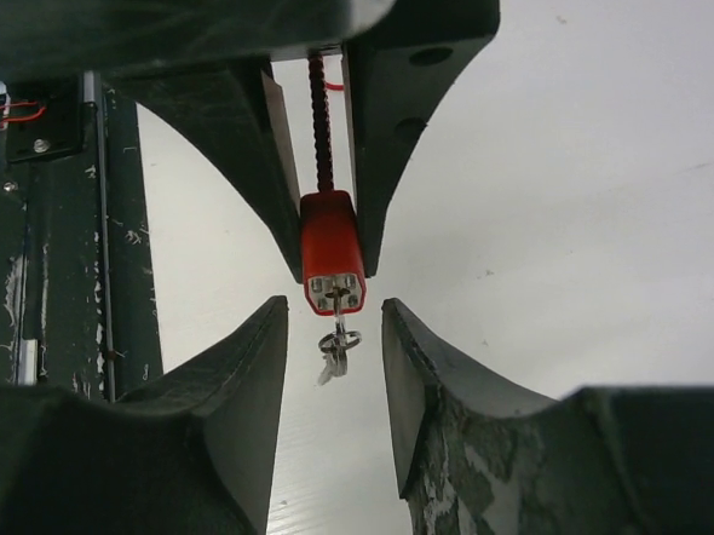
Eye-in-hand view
1. How far is the small red padlock beyond where the jaws currently end, along the gripper axis? I need it in cm. Number only.
0.5
